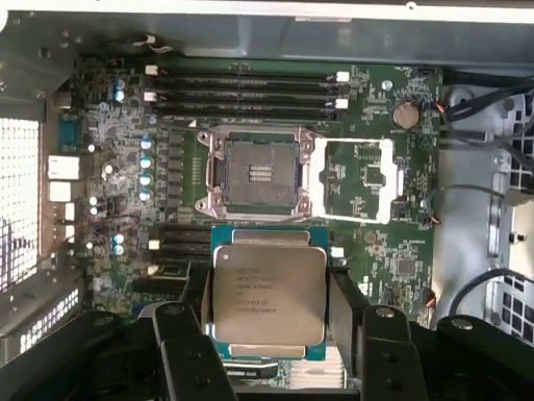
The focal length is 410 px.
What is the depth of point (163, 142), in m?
0.334
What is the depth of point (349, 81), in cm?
33.0
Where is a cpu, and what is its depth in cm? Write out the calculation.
Location: (267, 293)
Opposite edges: (264, 357), (265, 228)
Size in pixels = sqrt((265 - 264)^2 + (357 - 228)^2) = 129 px
Actual size: about 4.9 cm
Depth = focal length * actual size / size in pixels = 410 * 4.9 / 129 = 15.6 cm
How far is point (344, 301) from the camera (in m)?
0.129
